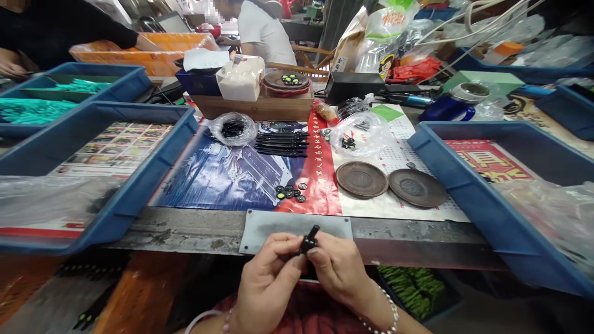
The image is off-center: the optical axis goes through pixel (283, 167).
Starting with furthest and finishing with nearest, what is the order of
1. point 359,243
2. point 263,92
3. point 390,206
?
1. point 263,92
2. point 390,206
3. point 359,243

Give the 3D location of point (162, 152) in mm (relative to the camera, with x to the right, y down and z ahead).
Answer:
(-260, -43, 315)

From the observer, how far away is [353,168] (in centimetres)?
36.1

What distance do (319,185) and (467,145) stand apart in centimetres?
48.9

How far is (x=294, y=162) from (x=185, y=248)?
0.315 meters

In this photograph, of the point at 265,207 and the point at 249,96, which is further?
the point at 249,96

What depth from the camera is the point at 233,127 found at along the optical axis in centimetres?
44.3

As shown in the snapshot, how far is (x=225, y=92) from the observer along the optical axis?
0.365 metres

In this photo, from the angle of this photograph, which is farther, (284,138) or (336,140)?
(284,138)

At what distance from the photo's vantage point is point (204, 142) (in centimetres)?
41.8

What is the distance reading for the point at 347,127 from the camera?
352mm

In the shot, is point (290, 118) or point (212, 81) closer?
point (212, 81)

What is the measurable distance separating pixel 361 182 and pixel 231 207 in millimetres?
299

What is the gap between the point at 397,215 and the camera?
0.983ft

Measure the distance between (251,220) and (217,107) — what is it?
0.438 meters

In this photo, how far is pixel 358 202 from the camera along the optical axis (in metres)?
0.313

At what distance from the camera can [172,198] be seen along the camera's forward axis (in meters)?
0.314

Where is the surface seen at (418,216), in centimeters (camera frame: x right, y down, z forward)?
(27.6, 13.4, 29.9)

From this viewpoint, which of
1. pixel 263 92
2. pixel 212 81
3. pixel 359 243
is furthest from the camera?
pixel 263 92

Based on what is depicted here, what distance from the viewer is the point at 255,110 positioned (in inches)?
17.18

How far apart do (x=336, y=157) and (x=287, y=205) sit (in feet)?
0.696

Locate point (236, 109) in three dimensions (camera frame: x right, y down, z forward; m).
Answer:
(-0.141, -0.230, 0.440)

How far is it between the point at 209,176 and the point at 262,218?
18.1 centimetres
